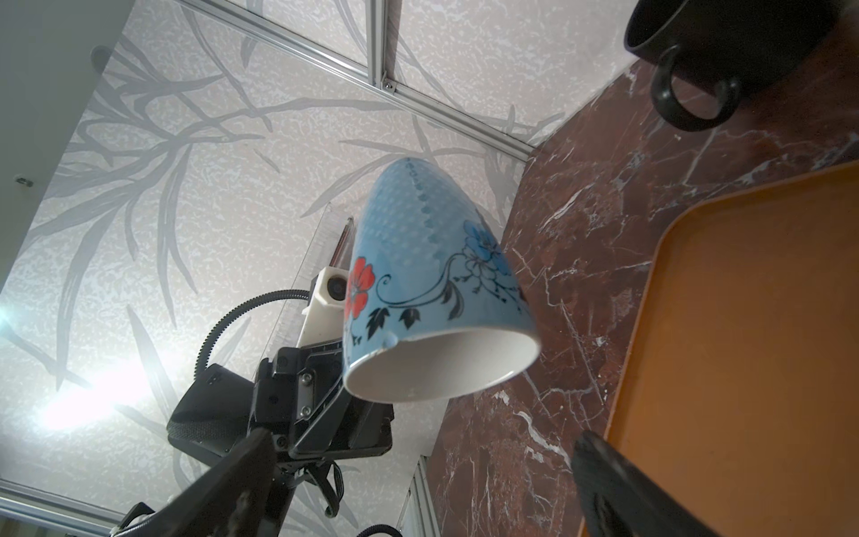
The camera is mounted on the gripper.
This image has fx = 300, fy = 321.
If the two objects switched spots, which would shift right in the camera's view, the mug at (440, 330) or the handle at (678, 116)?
the mug

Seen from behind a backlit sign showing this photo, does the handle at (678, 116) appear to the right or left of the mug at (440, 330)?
left

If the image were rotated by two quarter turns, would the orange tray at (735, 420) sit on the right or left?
left

